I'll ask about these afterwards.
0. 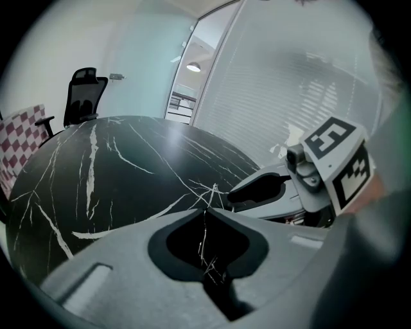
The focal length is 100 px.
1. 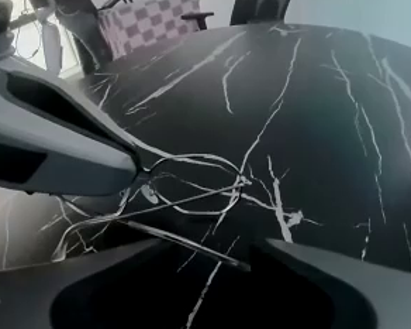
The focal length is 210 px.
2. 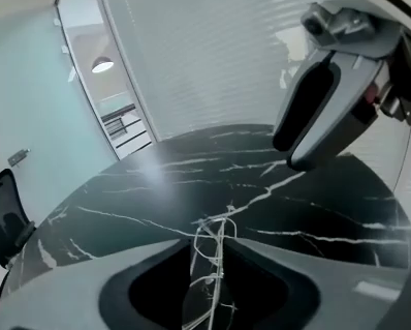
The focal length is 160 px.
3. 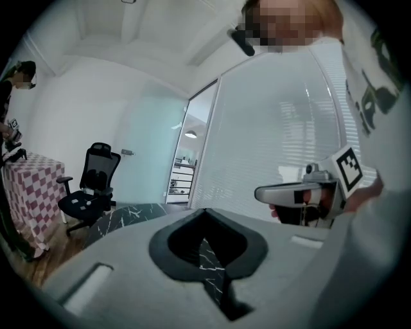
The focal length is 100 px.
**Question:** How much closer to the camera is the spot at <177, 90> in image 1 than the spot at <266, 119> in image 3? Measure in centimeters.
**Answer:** 32.1 cm

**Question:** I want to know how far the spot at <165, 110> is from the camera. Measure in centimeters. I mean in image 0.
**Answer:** Around 146.4 cm

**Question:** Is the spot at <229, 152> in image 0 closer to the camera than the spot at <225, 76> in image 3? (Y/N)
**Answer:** Y

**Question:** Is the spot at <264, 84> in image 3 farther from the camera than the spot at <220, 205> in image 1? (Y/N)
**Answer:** Y

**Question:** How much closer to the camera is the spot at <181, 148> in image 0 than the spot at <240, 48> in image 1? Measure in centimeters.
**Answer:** 6.2 cm

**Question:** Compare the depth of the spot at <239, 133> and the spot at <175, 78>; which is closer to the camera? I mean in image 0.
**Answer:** The spot at <239, 133>

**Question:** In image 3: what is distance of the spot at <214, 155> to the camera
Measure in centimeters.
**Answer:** Around 93.8 cm

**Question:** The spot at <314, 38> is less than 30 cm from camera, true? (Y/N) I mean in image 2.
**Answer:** Y

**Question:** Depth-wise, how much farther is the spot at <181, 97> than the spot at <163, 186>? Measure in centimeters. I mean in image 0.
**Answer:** Around 158.1 cm

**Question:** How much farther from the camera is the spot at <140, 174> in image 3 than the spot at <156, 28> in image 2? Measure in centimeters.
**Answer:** 96.6 cm

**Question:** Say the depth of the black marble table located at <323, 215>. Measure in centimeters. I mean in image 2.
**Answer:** Around 14.5 cm

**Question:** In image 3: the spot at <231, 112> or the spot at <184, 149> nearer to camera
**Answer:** The spot at <231, 112>

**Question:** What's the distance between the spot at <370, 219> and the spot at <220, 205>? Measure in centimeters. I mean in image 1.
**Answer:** Around 10.5 cm

